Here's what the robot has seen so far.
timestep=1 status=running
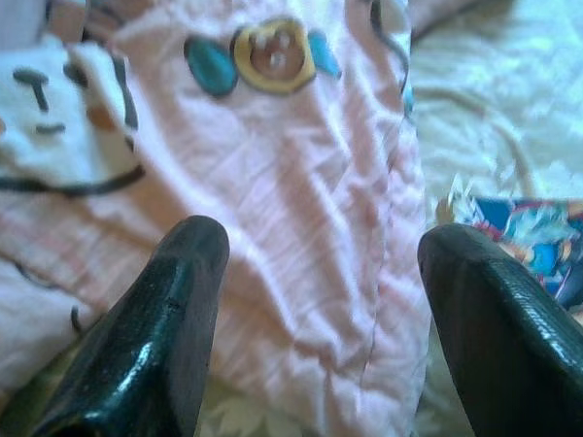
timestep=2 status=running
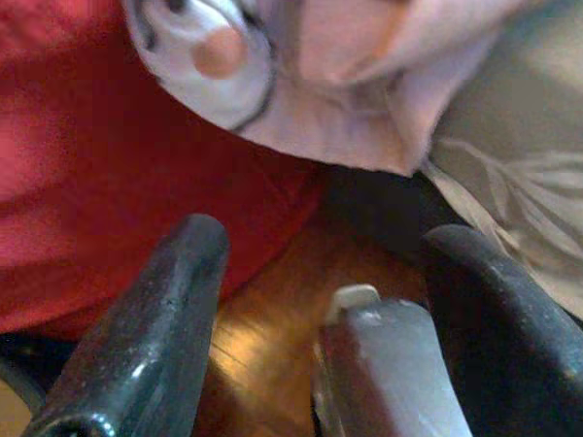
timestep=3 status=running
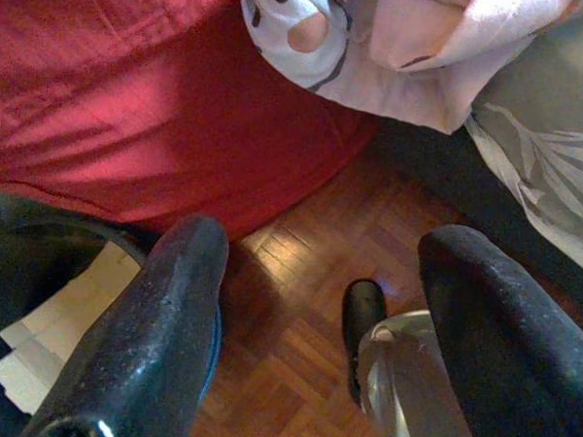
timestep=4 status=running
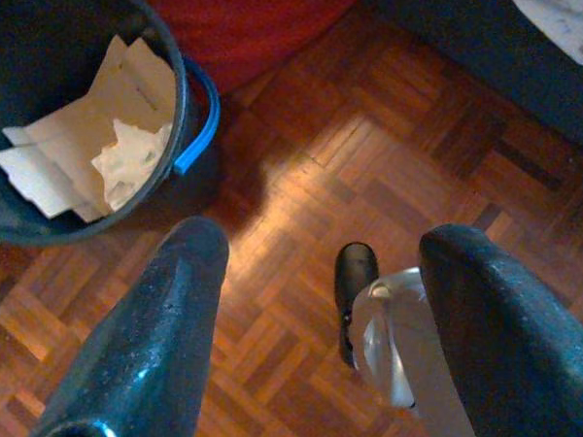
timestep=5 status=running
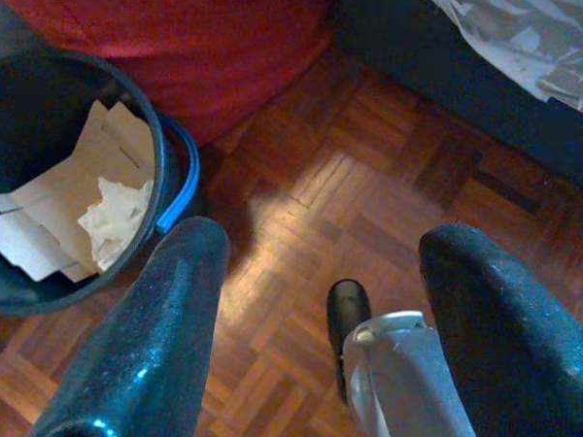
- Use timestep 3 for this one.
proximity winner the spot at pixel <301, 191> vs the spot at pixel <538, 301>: the spot at pixel <538, 301>
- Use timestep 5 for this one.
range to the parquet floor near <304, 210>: 0.668 m
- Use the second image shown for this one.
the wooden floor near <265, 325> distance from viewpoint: 0.549 m
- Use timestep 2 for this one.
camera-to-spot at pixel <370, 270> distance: 0.573 m
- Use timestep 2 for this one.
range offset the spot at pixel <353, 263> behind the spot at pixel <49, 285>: 0.283 m
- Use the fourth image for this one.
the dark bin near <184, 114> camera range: 0.378 m
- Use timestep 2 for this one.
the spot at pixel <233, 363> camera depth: 0.535 m
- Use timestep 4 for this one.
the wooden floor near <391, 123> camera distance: 0.651 m
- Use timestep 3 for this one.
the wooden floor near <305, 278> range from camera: 0.639 m
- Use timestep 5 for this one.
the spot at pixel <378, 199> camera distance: 0.661 m
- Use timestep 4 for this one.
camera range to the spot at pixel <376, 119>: 0.654 m
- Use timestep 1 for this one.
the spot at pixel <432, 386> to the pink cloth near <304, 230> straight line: 0.159 m
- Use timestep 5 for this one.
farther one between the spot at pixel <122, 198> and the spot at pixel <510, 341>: the spot at pixel <122, 198>
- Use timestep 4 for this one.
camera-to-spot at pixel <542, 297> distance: 0.066 m
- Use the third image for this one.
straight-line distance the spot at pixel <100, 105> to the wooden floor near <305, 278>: 0.452 m
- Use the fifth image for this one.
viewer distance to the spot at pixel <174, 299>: 0.065 m
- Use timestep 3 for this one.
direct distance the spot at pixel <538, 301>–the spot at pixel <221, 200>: 0.421 m
